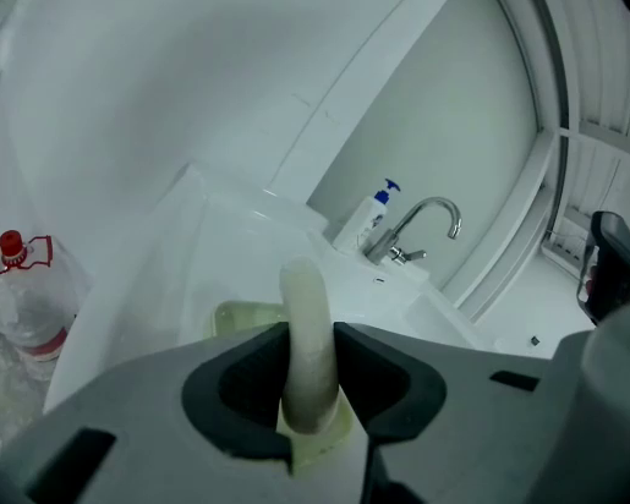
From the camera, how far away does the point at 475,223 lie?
106.3cm

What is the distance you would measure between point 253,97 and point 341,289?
47.8 centimetres

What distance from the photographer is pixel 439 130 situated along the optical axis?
59.2 cm

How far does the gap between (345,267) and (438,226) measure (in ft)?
2.64

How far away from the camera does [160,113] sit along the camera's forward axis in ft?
0.75

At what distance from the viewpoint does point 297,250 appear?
386 mm

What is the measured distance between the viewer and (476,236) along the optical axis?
1.18 m

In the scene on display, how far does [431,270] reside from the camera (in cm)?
117.1

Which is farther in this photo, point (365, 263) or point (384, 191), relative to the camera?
point (365, 263)

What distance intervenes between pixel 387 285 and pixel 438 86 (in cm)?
79.4

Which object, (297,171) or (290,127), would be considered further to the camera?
(297,171)

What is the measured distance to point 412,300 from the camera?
0.68m

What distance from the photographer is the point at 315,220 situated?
445 millimetres

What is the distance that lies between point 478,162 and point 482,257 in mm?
881

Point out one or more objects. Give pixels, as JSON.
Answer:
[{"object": "soap dish", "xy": [241, 315]}]

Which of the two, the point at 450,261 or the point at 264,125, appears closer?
the point at 264,125

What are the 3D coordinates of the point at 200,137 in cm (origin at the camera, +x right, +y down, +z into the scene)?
(-22.4, -21.8, 28.2)

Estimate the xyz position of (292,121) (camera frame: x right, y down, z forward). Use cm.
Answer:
(-4.4, -26.2, 31.8)
